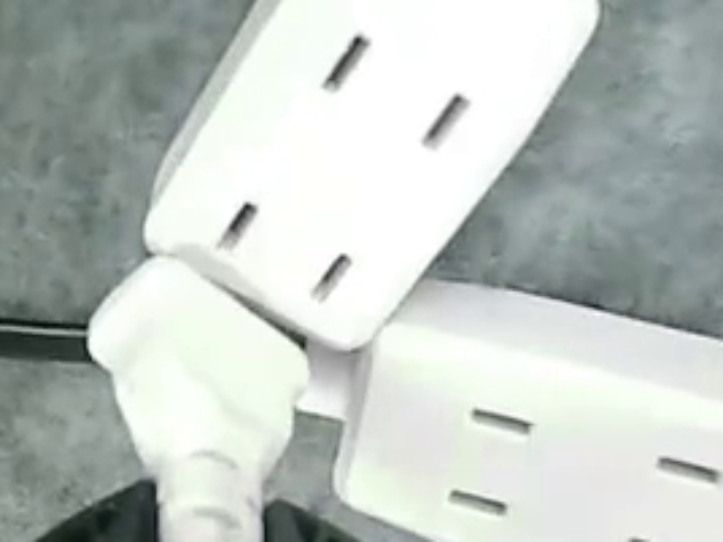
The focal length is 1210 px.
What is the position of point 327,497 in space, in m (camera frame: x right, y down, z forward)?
(-0.005, 0.033, 0.174)

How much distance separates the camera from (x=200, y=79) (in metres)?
0.145

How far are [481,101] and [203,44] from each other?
0.120 ft

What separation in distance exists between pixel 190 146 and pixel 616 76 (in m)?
0.051

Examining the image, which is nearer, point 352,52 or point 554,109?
point 352,52

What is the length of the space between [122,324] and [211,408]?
14 mm

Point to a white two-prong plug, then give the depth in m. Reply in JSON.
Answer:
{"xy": [195, 384], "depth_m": 0.129}

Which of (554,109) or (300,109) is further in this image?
(554,109)

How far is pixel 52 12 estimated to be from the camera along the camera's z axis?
14.1cm

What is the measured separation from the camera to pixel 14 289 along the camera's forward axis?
15.9cm

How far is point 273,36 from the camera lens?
0.123 meters

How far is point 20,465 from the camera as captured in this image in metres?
0.174

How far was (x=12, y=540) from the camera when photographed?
180 mm

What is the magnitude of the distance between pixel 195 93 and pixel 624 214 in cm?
5.4

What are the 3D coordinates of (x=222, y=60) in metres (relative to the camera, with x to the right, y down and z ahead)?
(-0.016, -0.025, 0.144)

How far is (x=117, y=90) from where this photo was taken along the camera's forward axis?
5.74 inches

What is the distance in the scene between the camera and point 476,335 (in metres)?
0.143
